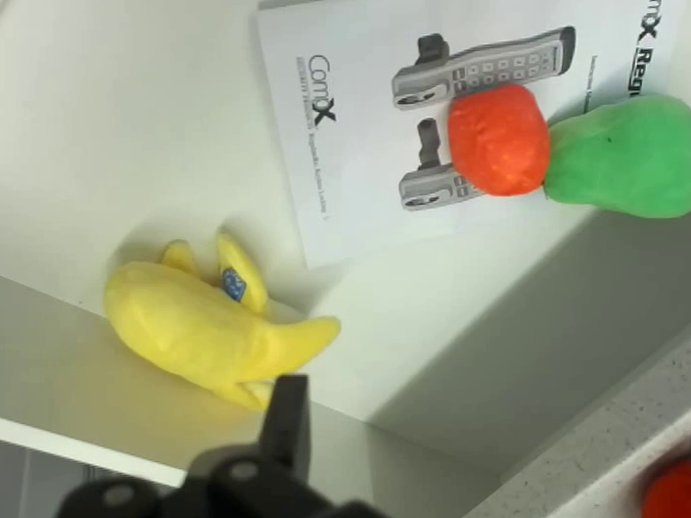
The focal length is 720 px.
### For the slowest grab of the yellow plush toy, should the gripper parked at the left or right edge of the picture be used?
Right

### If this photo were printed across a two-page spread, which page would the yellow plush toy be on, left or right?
Left

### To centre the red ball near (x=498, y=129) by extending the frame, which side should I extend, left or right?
Right

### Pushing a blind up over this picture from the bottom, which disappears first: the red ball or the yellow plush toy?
The yellow plush toy

